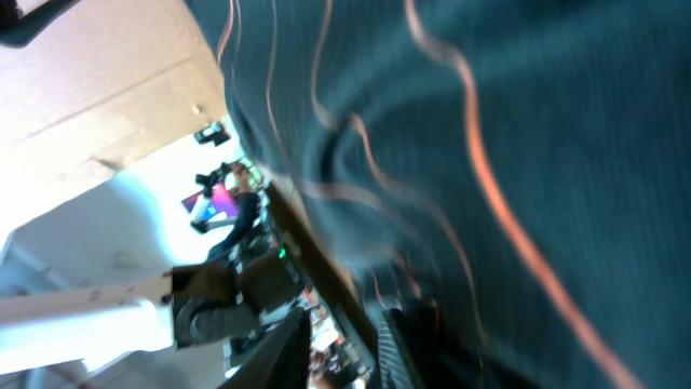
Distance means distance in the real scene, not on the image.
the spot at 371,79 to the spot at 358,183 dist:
3.4 cm
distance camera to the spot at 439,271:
8.9 cm
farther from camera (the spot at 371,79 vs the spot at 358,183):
The spot at 358,183
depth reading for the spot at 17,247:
298.1 cm
